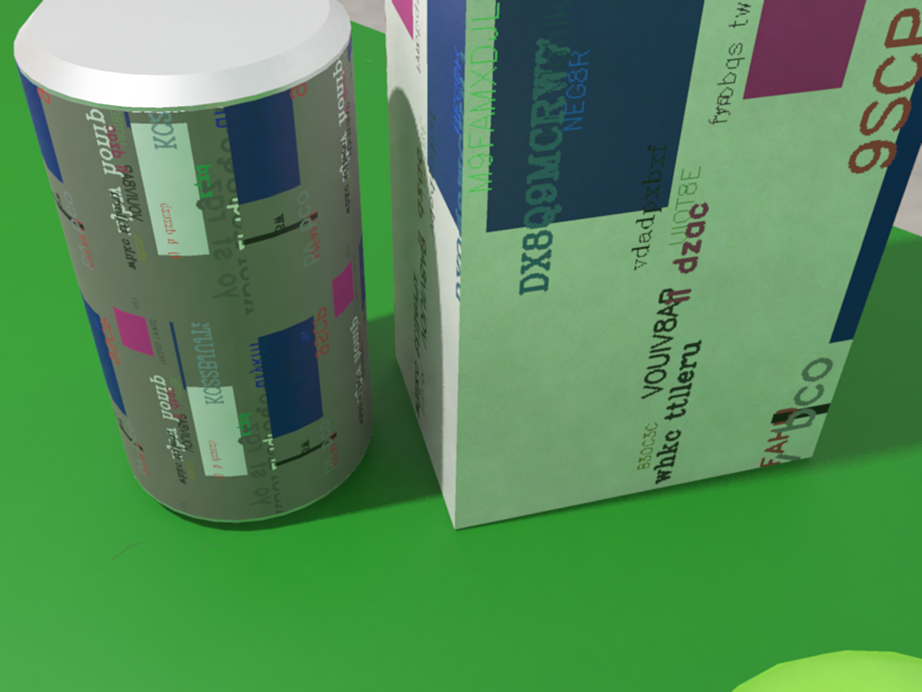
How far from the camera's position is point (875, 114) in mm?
210

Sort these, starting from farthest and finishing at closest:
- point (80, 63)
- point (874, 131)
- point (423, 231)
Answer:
point (423, 231), point (874, 131), point (80, 63)

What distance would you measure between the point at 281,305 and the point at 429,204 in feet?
0.13

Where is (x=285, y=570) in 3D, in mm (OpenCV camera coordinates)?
(-43, 55, 251)

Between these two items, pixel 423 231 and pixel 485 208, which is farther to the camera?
pixel 423 231

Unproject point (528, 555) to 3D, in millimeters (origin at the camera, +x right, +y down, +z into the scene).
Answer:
(17, 52, 255)

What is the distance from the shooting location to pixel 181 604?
24.3cm

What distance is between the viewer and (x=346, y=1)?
228.7 cm

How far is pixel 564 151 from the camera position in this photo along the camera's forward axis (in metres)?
0.20

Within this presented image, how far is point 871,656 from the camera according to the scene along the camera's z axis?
0.17 meters

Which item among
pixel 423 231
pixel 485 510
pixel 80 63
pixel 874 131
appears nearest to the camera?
pixel 80 63

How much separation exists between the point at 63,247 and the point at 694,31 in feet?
0.80

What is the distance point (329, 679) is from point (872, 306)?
0.21 m

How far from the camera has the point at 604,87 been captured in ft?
0.62

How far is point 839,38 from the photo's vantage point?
196 millimetres

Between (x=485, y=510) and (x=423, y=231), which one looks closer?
(x=423, y=231)

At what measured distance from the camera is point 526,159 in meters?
0.19

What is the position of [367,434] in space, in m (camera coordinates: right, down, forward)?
(-0.025, 0.024, 0.274)

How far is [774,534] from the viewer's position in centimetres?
26.2

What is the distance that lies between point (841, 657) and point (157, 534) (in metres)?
0.17

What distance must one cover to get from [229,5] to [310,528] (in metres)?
0.13

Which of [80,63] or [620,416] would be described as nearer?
[80,63]

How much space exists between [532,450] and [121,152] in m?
0.12
